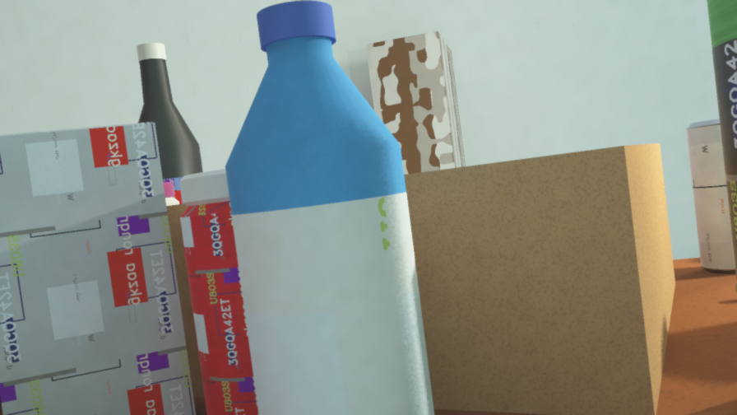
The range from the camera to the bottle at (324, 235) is 0.224 m.
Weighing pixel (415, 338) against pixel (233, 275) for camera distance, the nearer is pixel (415, 338).
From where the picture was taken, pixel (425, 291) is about 0.325 m away.
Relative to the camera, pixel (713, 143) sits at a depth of 0.552 m.
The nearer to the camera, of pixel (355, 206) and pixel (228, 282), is pixel (355, 206).
